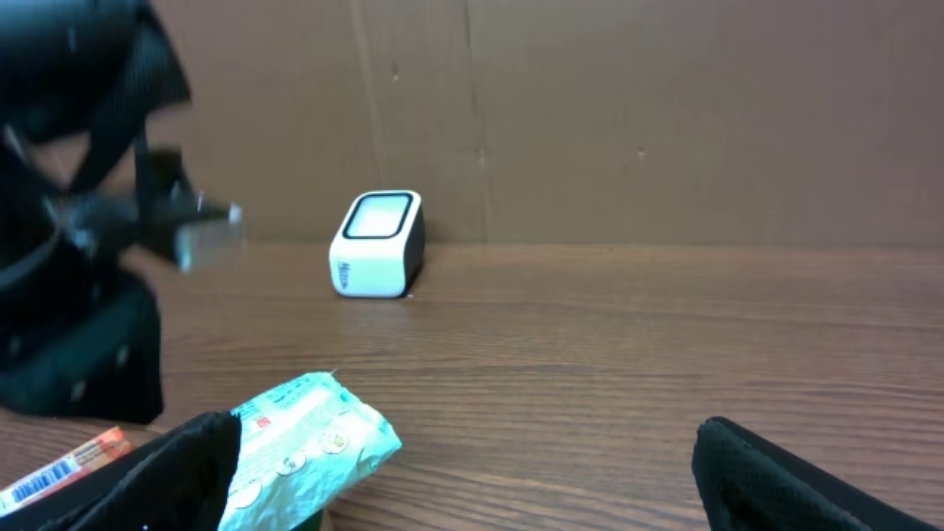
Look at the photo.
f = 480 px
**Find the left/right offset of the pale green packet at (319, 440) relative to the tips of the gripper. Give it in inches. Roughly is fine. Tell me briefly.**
3 inches left, more or less.

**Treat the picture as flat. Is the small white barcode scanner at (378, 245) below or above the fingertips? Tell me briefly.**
The small white barcode scanner at (378, 245) appears above the fingertips in the picture.

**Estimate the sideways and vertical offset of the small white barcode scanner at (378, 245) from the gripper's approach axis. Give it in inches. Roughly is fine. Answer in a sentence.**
You'd move 4 inches left and 5 inches down.

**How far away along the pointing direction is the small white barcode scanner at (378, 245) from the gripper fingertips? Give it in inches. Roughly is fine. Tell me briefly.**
16 inches.

